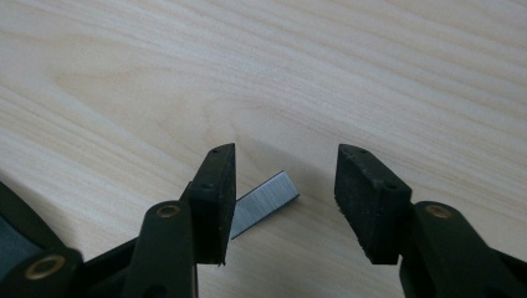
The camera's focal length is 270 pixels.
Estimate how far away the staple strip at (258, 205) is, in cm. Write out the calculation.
Actual size: about 1.2 cm
Opposite edges: (250, 192), (265, 216)
Size in pixels = sqrt((265 - 250)^2 + (216 - 192)^2) = 28 px
Distance = focal length * actual size / size in pixels = 270 * 1.2 / 28 = 11.6 cm
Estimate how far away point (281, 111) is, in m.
0.13
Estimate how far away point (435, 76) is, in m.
0.13
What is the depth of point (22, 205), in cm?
11.9
